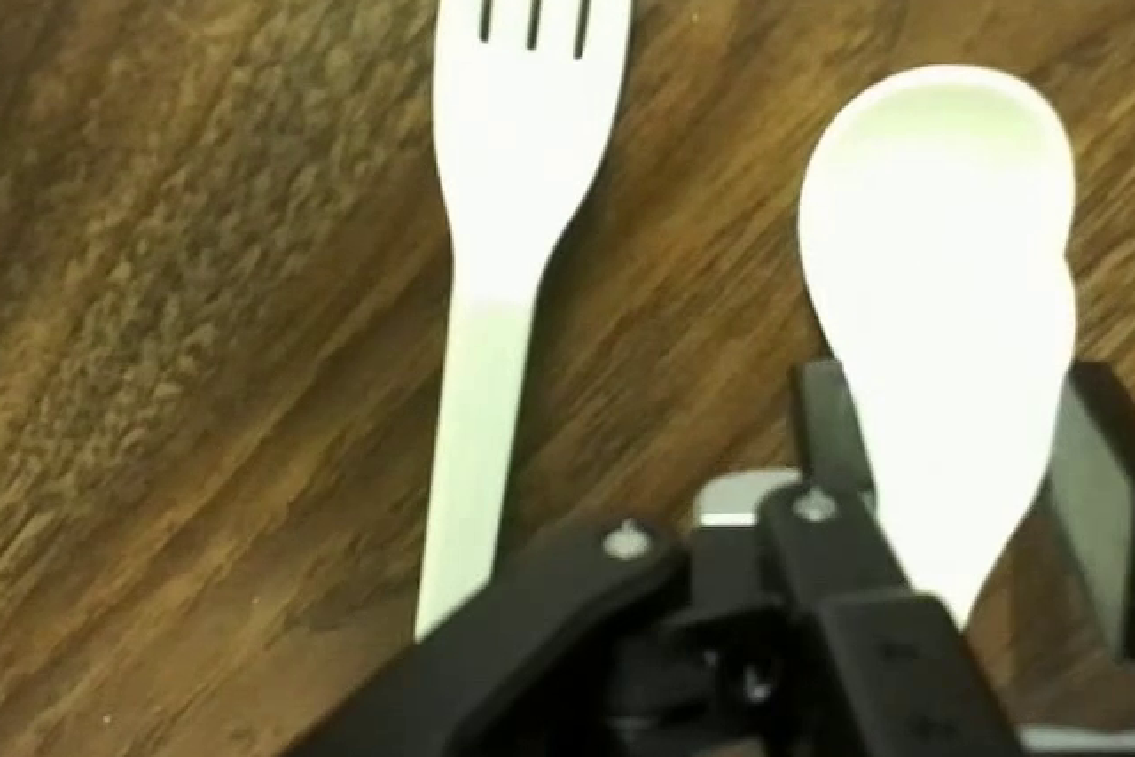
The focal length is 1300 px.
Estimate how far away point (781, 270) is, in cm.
18.9
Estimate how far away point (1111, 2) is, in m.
0.179
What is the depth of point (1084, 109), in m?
0.184
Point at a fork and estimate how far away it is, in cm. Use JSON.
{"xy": [522, 70], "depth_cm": 17.2}
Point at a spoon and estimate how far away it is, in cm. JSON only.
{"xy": [939, 185], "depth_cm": 17.9}
